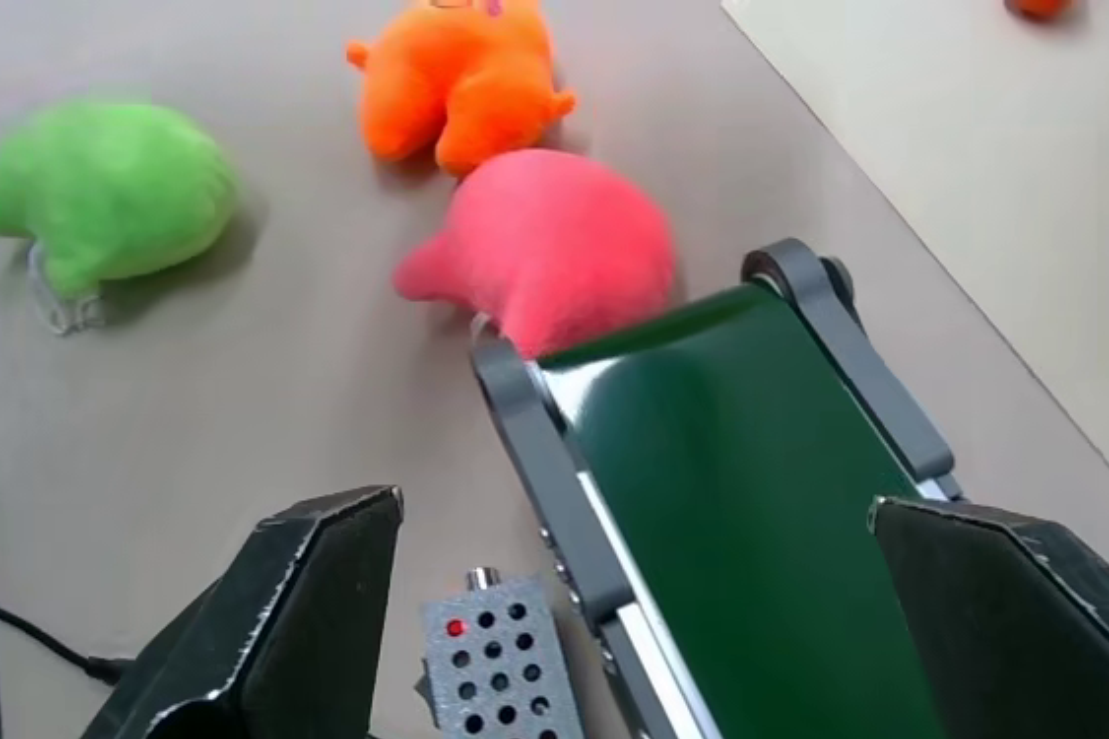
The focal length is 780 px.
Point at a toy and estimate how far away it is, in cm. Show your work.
Pixel: (459, 73)
Opposite edges: (360, 119), (548, 46)
Apparent span = √((548 − 360)² + (119 − 46)²) = 202 px
Actual span ≈ 9.3 cm
Depth = focal length × actual span ÷ apparent span = 780 × 9.3 ÷ 202 = 35.9 cm
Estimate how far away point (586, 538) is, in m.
0.203
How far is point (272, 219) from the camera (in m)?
0.351
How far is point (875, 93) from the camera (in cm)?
38.7
